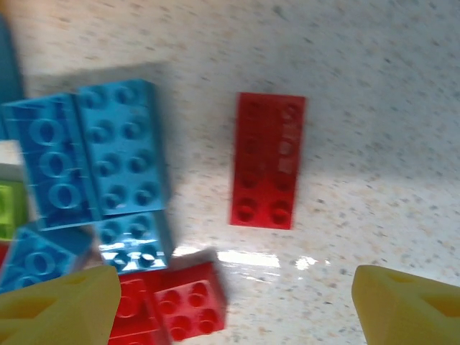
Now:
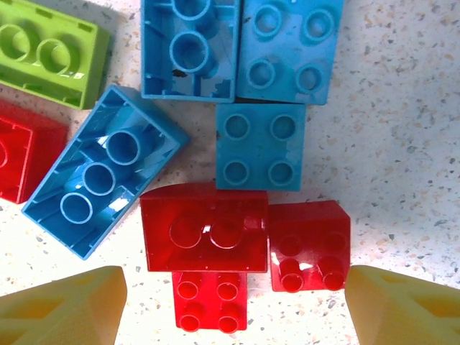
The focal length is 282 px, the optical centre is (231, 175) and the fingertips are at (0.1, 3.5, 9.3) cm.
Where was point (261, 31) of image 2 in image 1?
[106, 175]
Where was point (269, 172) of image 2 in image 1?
[140, 259]
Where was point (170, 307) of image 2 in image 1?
out of view
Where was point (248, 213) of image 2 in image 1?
[135, 290]
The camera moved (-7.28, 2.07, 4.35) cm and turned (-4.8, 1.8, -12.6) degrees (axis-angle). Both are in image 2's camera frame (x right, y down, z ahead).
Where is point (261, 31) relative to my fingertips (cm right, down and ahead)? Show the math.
In image 1: (106, 175)
Lens distortion: small
Corrected for the turn = (106, 175) rotated by (4.8, -1.8, 12.6) degrees = (100, 122)
Shift in x = 100 - 261 = -161 px
Pixels from centre = 100 - 231 = -131 px
Depth = (focal length * move right - pixels from centre * move ahead) / shift = (282 * (-7.28) - (-131) * 4.35) / (-161) = (-2052.96 - (-569.85)) / (-161) = -1483.11 / (-161) = 9.2 cm
Right of the camera = (x - centre x) * depth / focal length = (261 - 231) * 9.2 / 282 = 1.0 cm
Down from the camera = (y - centre y) * depth / focal length = (31 - 175) * 9.2 / 282 = -4.7 cm
From the fingertips = (right, down, depth) - fingertips = (1.0, -4.7, 9.2) - (0.1, 3.5, 9.3) = (0.9, -8.2, -0.1) cm
Is that point where the fingertips would close? no
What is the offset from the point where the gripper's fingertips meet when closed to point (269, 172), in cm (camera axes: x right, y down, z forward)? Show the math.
In image 1: (140, 259)
Lens distortion: small
Corrected for the turn = (140, 259) rotated by (4.8, -1.8, 12.6) degrees = (118, 212)
Shift in x = 118 - 269 = -151 px
Pixels from centre = 118 - 231 = -113 px
Depth = (focal length * move right - pixels from centre * move ahead) / shift = (282 * (-7.28) - (-113) * 4.35) / (-151) = (-2052.96 - (-491.55)) / (-151) = -1561.41 / (-151) = 10.3 cm
Right of the camera = (x - centre x) * depth / focal length = (269 - 231) * 10.3 / 282 = 1.4 cm
Down from the camera = (y - centre y) * depth / focal length = (172 - 175) * 10.3 / 282 = -0.1 cm
From the fingertips = (right, down, depth) - fingertips = (1.4, -0.1, 10.3) - (0.1, 3.5, 9.3) = (1.3, -3.6, 1.0) cm
Is that point where the fingertips would close? no
